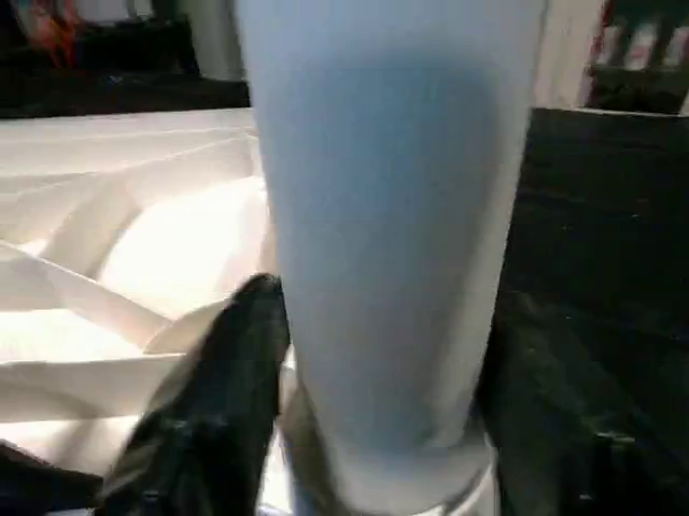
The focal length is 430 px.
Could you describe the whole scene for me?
A pale, bluish translucent cylinder stands out in the middle of a blurry close-up, with dark gripper fingers on either side near the bottom. To the left is a brightly lit white tray-like structure with thin dividers, and to the right is a black surface. The background is out of focus, with a bit of orange at the upper left and some pale shapes at the upper right.

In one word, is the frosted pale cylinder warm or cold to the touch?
Unknown

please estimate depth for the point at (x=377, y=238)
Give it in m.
0.052 metres

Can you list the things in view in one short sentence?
I can see a pale translucent cylinder, dark gripper fingers, a white tray with dividers, a black surface and some blurry background items.

